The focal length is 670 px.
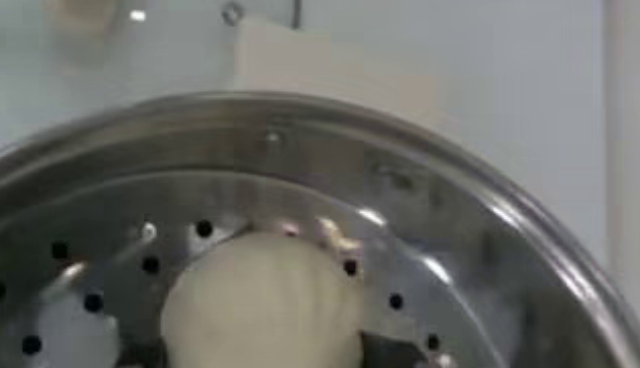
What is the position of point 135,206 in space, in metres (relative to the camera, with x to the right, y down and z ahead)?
(-0.068, 0.008, 0.238)

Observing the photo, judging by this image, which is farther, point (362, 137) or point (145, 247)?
point (145, 247)

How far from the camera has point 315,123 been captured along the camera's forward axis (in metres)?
0.21

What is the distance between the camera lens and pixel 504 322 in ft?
0.88

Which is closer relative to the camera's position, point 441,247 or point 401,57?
point 441,247

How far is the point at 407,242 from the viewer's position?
0.853ft

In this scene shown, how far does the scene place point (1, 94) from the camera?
37.0 cm

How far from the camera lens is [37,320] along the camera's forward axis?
0.22 metres

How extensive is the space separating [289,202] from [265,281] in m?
0.04

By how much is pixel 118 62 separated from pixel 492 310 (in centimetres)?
26.3

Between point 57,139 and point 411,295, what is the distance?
14.9cm

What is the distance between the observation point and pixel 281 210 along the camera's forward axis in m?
0.26

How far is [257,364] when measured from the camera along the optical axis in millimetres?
211

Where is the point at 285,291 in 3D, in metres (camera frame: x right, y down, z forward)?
(-0.012, 0.036, 0.225)

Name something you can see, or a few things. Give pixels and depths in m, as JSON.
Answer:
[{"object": "baozi", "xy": [265, 324], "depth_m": 0.218}]

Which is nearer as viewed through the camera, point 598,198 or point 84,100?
point 84,100

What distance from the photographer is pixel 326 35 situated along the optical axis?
46.4cm

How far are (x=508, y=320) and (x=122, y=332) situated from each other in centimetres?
14.6
